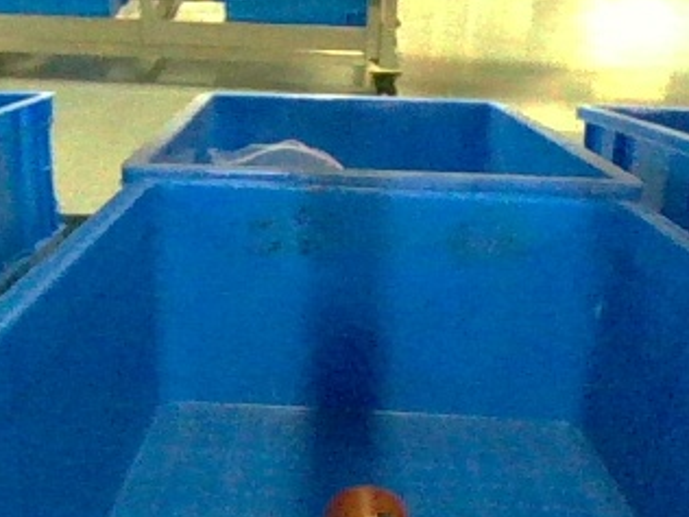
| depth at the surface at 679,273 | 47.0cm |
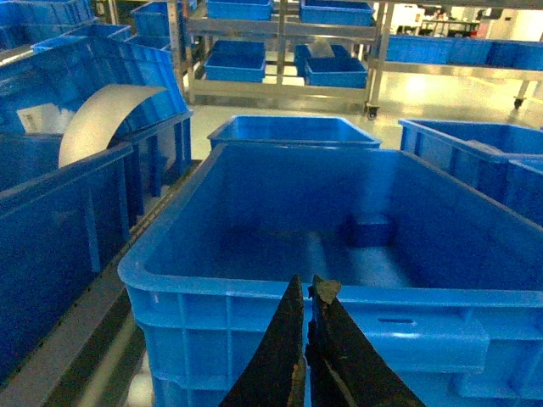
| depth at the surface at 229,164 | 56.9cm |
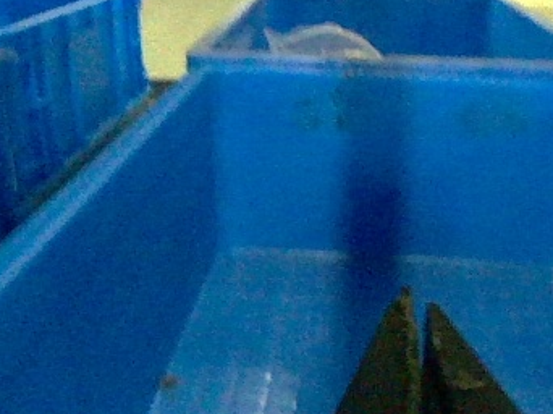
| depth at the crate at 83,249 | 27.7cm |
